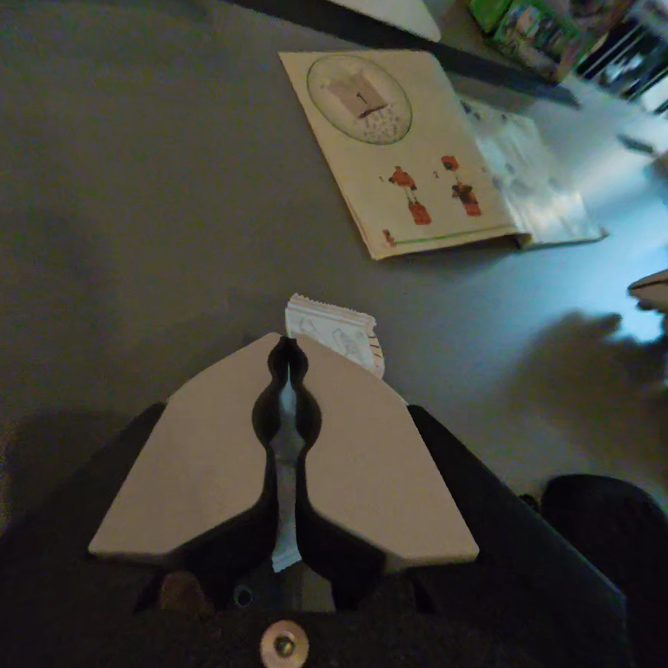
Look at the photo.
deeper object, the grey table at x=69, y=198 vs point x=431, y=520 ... grey table at x=69, y=198
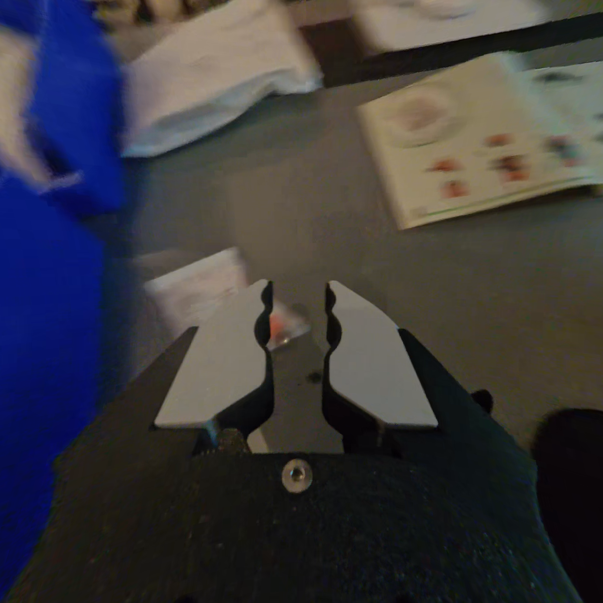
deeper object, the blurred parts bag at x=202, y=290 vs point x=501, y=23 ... point x=501, y=23
